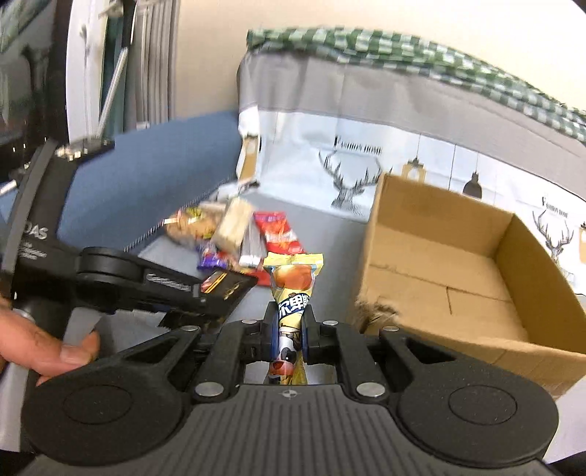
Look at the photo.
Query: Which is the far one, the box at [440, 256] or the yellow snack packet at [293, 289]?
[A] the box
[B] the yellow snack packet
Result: A
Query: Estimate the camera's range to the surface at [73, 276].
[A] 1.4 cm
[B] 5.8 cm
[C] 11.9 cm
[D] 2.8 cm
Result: C
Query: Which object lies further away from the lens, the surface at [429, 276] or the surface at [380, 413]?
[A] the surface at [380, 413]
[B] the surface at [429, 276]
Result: B
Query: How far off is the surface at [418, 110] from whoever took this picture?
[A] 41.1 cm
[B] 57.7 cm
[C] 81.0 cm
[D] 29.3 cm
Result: B
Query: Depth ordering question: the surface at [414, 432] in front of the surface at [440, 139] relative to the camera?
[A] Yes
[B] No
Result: A
